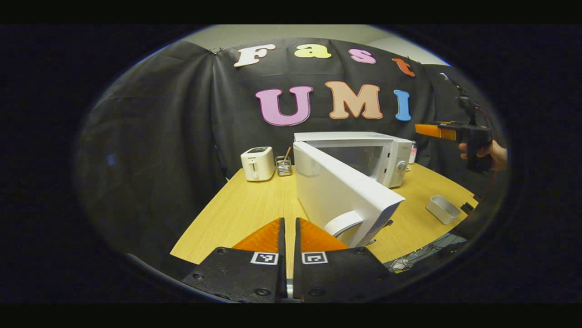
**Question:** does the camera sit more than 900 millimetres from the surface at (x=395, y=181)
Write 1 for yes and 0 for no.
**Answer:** 0

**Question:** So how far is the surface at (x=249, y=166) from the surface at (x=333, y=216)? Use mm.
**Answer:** 492 millimetres

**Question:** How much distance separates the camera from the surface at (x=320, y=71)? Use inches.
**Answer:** 24.4 inches

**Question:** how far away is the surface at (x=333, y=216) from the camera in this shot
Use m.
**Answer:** 0.202 metres

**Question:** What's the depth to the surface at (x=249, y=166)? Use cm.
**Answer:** 62.1 centimetres

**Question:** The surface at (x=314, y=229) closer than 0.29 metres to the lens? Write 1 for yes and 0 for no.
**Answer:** 1

